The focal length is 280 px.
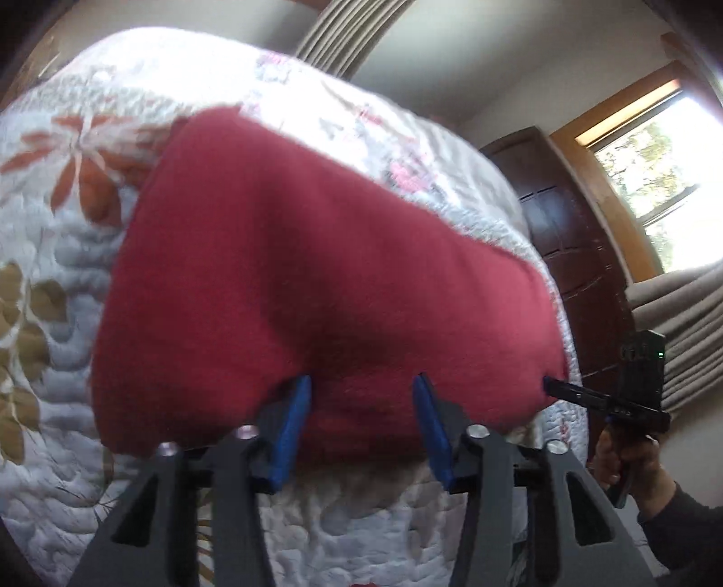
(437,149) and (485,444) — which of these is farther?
(437,149)

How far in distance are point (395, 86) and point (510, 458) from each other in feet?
6.365

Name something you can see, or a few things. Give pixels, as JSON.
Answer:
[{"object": "red garment", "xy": [316, 280]}]

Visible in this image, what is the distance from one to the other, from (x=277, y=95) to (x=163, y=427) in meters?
0.821

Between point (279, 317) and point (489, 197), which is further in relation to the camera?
point (489, 197)

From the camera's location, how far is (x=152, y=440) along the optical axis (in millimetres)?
72

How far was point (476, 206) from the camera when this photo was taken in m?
0.855

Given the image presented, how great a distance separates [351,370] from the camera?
12.6 cm

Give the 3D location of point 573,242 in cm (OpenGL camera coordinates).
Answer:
(95.5, 29.7, -96.3)

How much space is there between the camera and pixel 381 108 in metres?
0.849

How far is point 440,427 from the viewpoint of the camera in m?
0.077

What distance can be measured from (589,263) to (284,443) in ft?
4.356

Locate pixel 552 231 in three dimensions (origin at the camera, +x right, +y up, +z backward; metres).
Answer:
(0.889, 0.356, -1.036)

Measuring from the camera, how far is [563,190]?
1.024 metres

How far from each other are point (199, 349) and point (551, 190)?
1.532m

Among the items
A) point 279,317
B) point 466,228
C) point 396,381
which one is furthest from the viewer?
point 466,228

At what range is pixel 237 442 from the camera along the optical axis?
0.065 m

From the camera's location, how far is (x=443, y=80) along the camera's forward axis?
1306 mm
